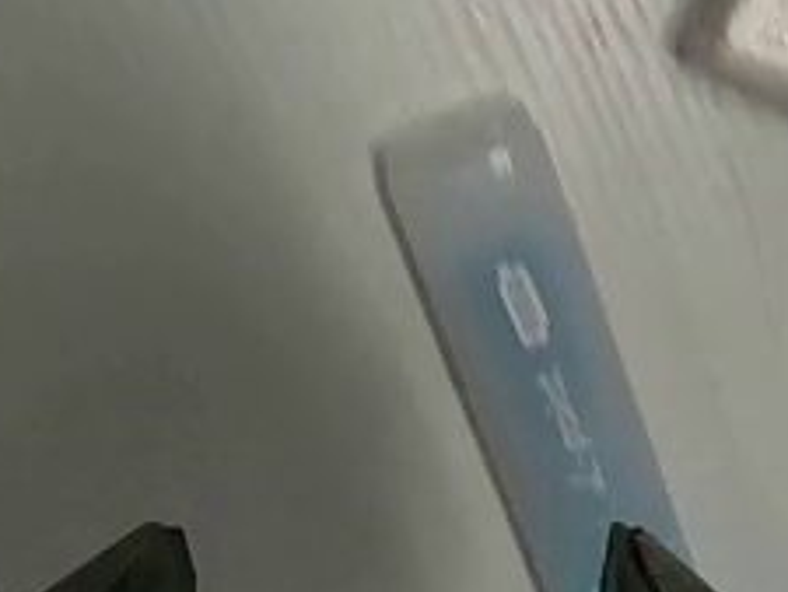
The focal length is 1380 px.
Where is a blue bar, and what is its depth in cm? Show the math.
Pixel: (544, 404)
Edge pixels: (481, 448), (632, 392)
Apparent size = sqrt((632 - 481)**2 + (448 - 392)**2) = 161 px
Real size ~ 2.5 cm
Distance = focal length * real size / apparent size = 1380 * 2.5 / 161 = 21.4 cm
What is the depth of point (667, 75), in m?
0.205
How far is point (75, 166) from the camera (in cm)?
19.9
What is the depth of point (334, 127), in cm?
20.2
